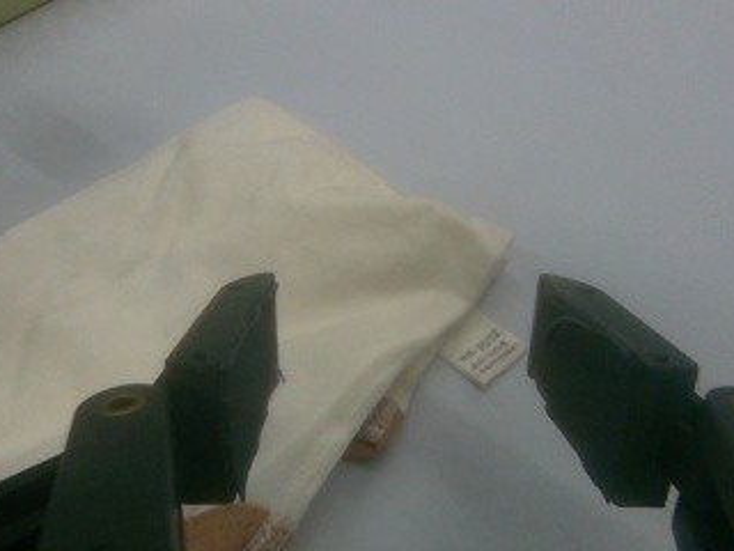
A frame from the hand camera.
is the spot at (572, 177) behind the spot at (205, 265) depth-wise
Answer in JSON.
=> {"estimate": true}
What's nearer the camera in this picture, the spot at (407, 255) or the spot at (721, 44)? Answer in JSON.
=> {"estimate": "spot at (407, 255)"}
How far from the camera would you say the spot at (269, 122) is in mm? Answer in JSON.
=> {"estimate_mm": 195}
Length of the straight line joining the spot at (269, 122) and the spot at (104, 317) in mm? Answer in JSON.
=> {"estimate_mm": 95}
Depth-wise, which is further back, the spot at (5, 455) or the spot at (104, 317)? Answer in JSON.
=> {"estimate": "spot at (104, 317)"}
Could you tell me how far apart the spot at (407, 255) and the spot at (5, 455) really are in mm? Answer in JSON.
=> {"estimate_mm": 125}
